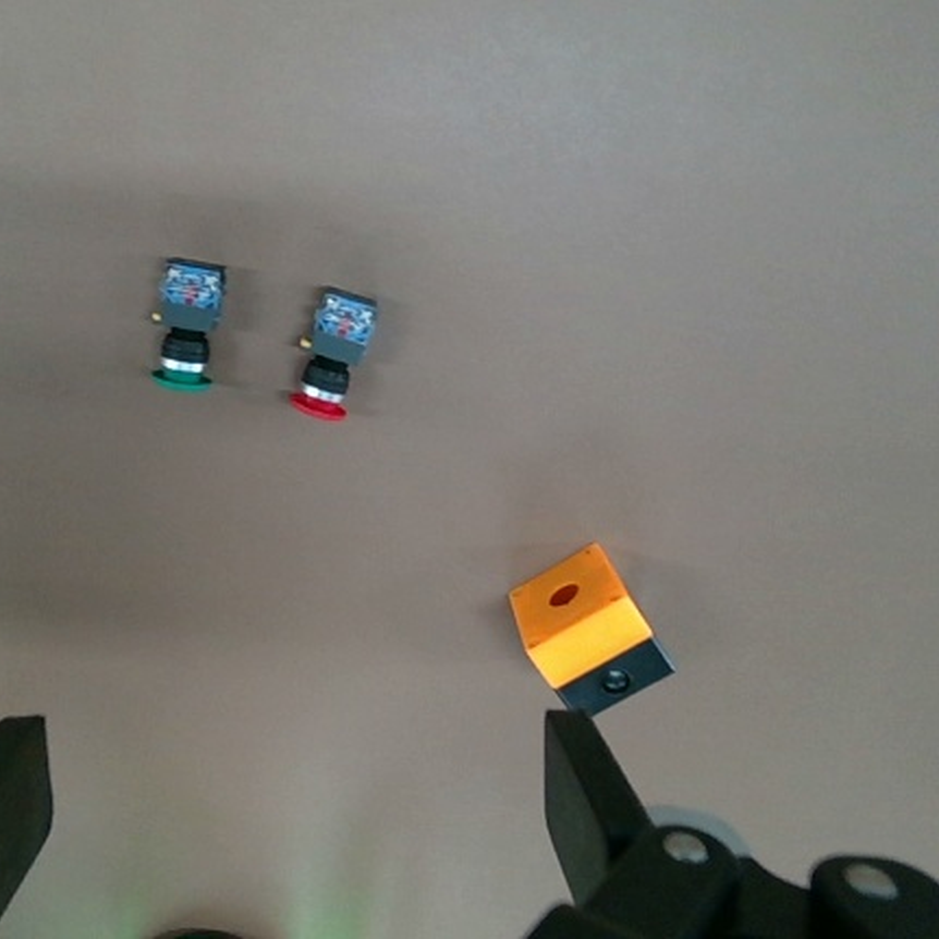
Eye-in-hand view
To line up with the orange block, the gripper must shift right.
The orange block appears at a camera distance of 51.6 cm.
